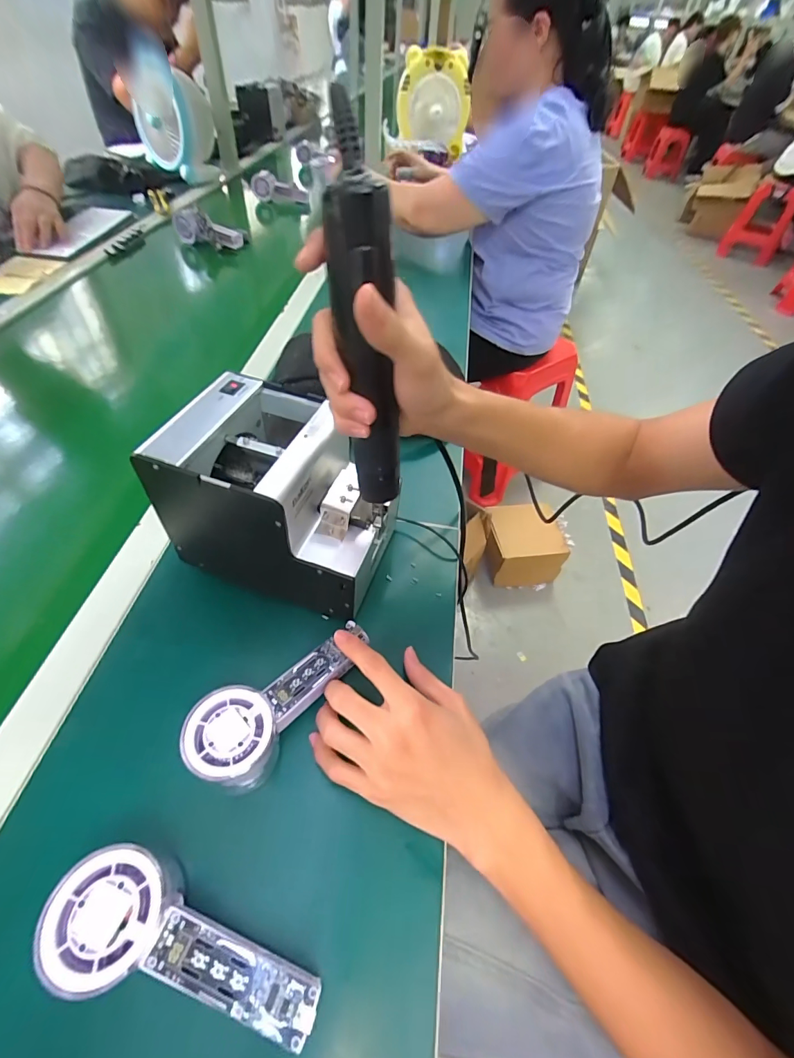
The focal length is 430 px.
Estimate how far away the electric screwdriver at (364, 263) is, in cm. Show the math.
Opposite edges: (345, 88), (373, 504)
Actual size parallel to the image plane ≈ 25.8 cm
Size in pixels = √((373 - 345)² + (504 - 88)²) = 417 px
Distance from the camera = focal length · actual size / size in pixels = 430 · 25.8 / 417 = 26.6 cm
